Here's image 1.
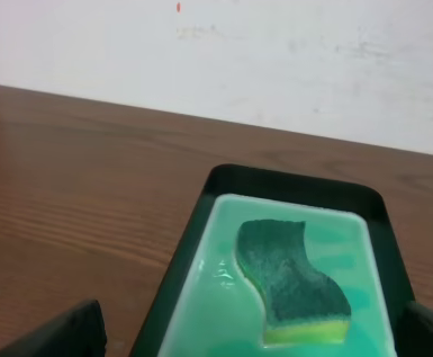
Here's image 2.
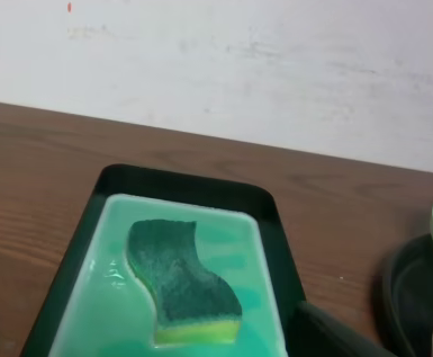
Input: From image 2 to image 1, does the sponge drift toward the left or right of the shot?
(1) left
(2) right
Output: 2
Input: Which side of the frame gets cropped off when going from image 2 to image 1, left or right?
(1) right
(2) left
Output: 1
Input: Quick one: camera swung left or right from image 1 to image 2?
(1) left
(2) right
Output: 2
